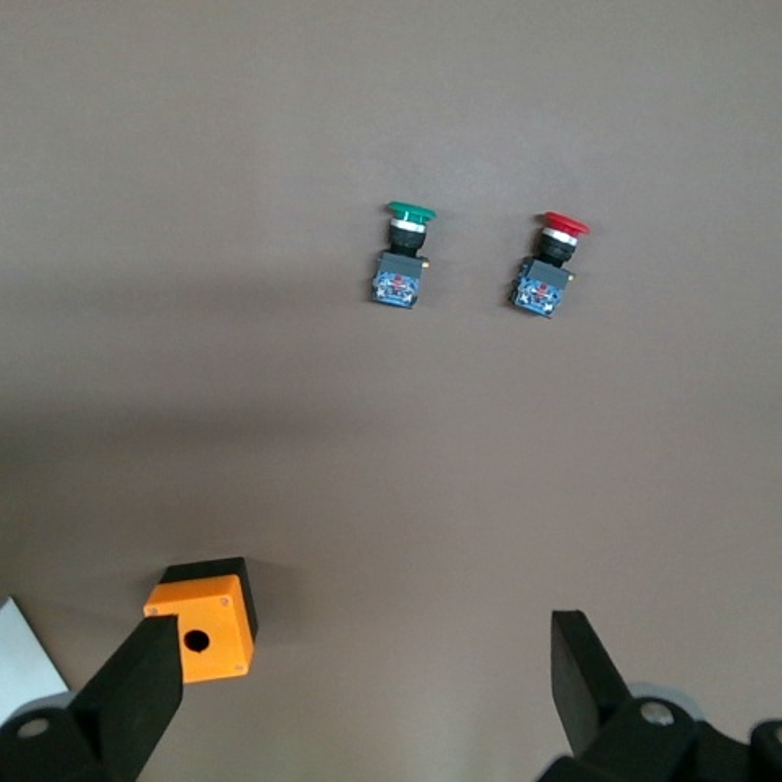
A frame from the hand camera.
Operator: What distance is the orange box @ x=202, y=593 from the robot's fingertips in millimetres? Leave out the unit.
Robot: 397
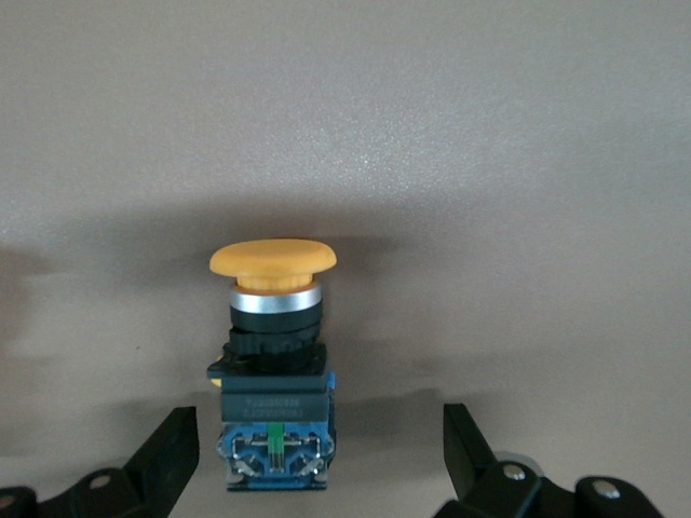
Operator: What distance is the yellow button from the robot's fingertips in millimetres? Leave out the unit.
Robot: 69
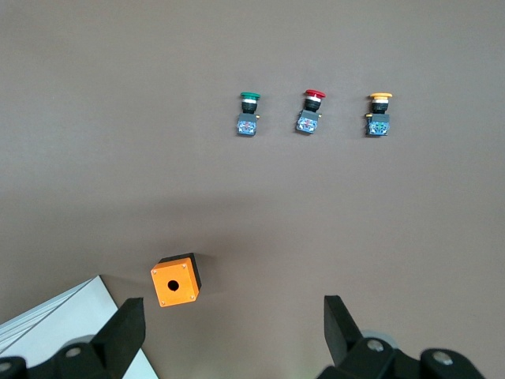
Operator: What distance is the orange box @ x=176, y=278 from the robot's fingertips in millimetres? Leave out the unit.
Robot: 450
